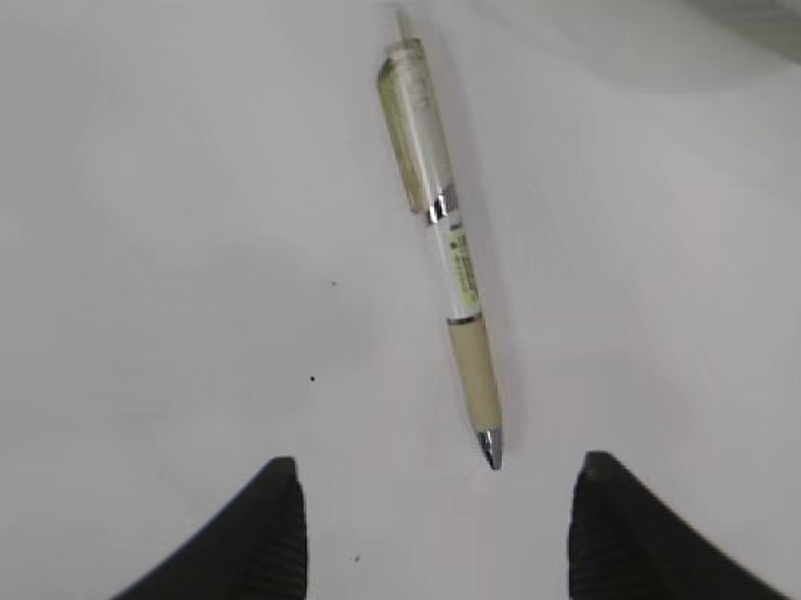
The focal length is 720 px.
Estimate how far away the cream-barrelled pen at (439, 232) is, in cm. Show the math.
Actual span ≈ 13.8 cm
Endpoints: (394, 42), (497, 469)
Apparent span = √((497 - 394)² + (469 - 42)²) = 439 px
Depth = focal length · actual span / apparent span = 720 · 13.8 / 439 = 22.6 cm
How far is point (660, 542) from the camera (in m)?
0.088
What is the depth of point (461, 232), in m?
0.222
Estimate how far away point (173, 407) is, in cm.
24.1
